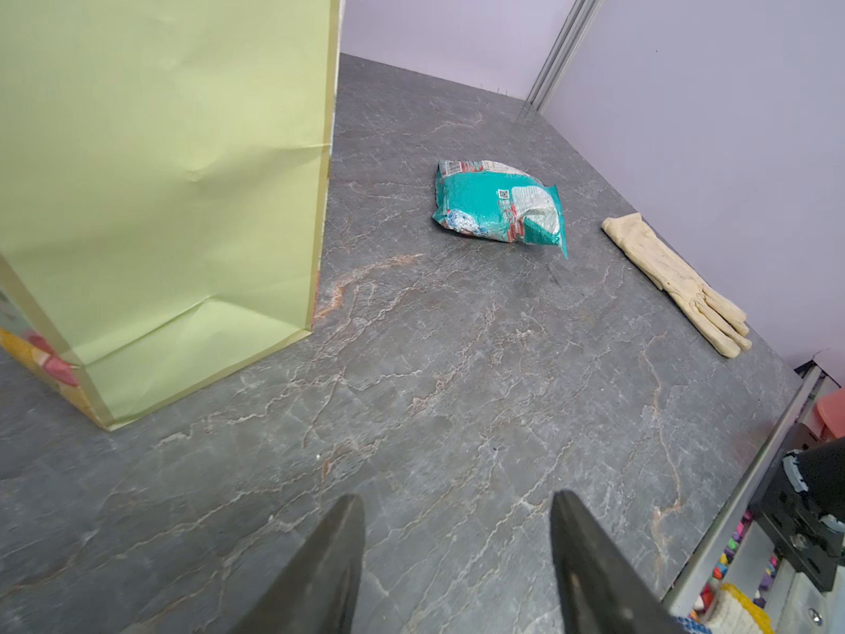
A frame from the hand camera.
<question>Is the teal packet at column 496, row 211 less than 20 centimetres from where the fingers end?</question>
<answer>no</answer>
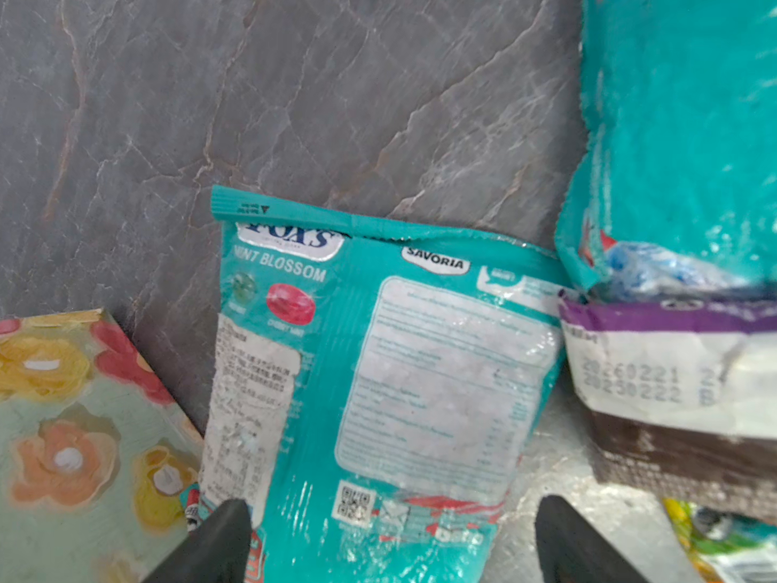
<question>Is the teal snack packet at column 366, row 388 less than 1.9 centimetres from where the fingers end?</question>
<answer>no</answer>
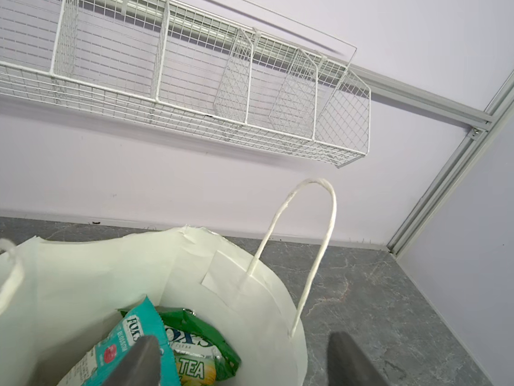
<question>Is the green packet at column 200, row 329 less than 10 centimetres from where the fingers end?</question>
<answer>no</answer>
